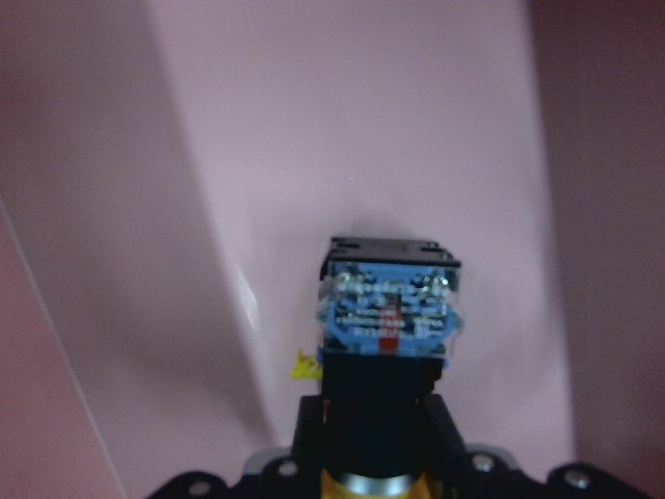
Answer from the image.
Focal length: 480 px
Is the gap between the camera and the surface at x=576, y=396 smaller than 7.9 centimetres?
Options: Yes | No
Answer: No
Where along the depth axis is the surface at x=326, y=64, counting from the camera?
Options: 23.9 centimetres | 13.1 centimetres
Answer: 13.1 centimetres
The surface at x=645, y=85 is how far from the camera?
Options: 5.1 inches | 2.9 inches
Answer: 5.1 inches
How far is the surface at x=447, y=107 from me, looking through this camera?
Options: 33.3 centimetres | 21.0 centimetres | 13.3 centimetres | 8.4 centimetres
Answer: 13.3 centimetres
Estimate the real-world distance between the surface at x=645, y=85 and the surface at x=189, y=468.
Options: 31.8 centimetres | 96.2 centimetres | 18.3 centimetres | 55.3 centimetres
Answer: 18.3 centimetres
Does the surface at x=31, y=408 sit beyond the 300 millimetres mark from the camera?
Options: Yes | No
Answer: No
